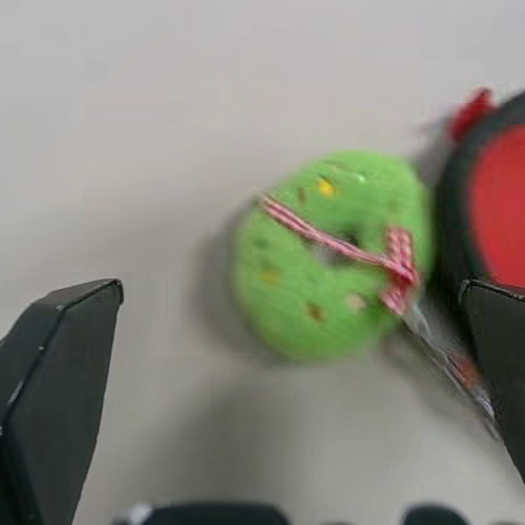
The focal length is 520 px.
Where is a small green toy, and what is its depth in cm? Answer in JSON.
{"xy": [359, 205], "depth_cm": 15.9}
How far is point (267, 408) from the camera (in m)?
0.141
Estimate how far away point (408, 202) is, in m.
0.158
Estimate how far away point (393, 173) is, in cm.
16.4
